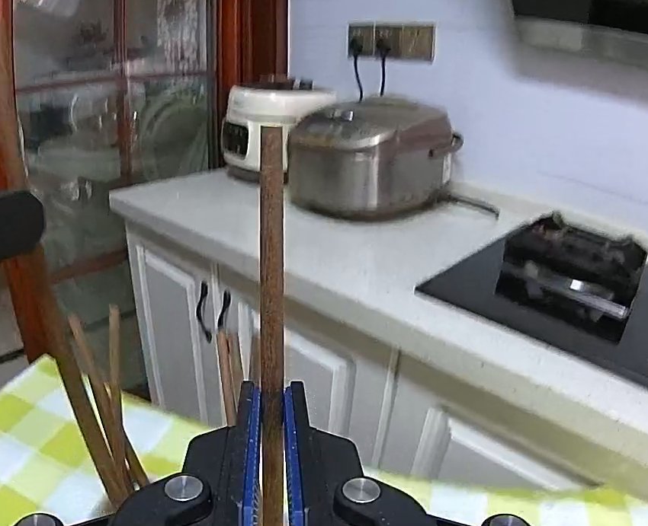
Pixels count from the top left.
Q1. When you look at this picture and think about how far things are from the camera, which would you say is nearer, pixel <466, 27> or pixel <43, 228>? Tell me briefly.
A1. Of pixel <466, 27> and pixel <43, 228>, the camera is closer to pixel <43, 228>.

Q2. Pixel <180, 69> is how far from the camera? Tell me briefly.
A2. The range from the camera to pixel <180, 69> is 125.8 cm.

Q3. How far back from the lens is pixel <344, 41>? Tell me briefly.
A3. The z-distance from the camera to pixel <344, 41> is 118.9 cm.

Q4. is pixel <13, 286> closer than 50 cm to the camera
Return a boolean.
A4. false

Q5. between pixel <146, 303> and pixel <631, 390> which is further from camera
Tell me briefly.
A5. Between pixel <146, 303> and pixel <631, 390>, the more distant from the lens is pixel <146, 303>.

